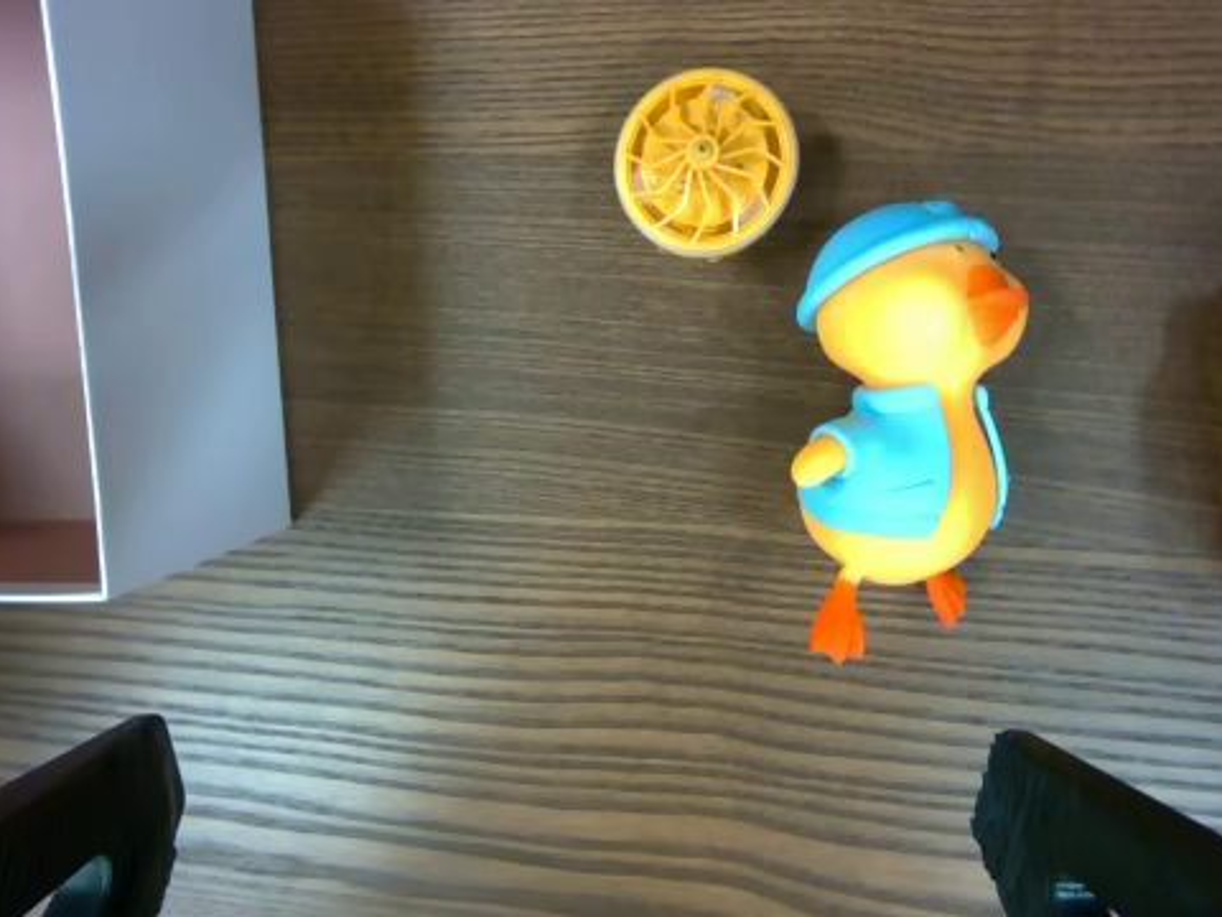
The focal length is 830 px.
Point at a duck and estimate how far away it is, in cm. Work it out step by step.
Pixel: (915, 306)
Endpoints: (903, 584), (916, 202)
Size in pixels = √((916 - 903)² + (584 - 202)²) = 382 px
Actual size ≈ 10.0 cm
Distance from the camera = focal length × actual size / size in pixels = 830 × 10.0 / 382 = 21.7 cm
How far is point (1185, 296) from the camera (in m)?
0.240
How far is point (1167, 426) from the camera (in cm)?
24.5
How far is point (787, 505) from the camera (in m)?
0.266
